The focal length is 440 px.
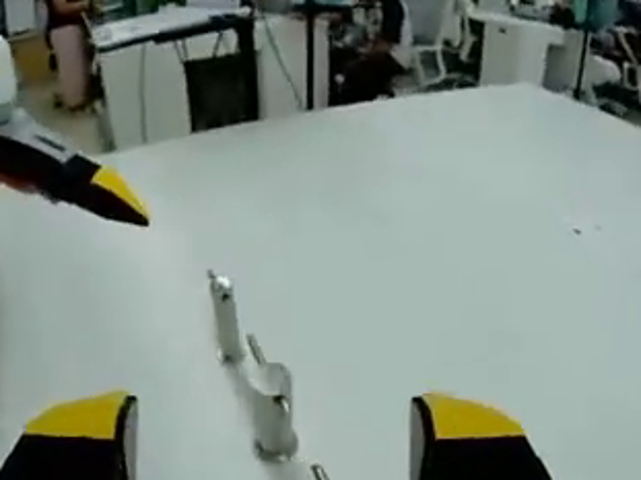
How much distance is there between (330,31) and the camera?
2.267 meters

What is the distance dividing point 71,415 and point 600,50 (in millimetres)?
4771

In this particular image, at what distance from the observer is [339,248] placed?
1.299 feet

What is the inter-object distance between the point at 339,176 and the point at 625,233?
1.178 ft

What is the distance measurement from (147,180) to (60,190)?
0.265m

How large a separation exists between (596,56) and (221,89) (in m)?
3.533

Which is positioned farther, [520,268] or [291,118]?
[291,118]

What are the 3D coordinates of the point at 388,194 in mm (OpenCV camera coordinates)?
(76, -49, 482)

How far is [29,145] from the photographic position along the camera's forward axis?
0.770 feet

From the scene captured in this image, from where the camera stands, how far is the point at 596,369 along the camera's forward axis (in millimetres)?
268

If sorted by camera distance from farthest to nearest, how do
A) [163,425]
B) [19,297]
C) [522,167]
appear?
[522,167] → [19,297] → [163,425]

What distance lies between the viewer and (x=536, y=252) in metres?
0.393

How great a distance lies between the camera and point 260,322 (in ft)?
1.032

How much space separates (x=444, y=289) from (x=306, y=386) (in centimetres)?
14.5

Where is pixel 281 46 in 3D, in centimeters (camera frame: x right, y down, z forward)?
(-17.2, -95.3, 199.8)

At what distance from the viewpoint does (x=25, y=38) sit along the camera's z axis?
12.762ft

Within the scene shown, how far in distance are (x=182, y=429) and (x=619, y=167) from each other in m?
0.694

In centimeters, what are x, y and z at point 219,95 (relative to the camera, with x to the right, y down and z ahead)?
(-50.0, -73.1, 208.1)

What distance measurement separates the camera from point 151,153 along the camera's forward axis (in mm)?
579

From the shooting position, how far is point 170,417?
0.240 m

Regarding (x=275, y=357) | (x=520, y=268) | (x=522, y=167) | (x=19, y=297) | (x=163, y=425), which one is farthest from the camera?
(x=522, y=167)

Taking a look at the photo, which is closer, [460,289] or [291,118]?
[460,289]

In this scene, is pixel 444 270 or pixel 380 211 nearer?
pixel 444 270
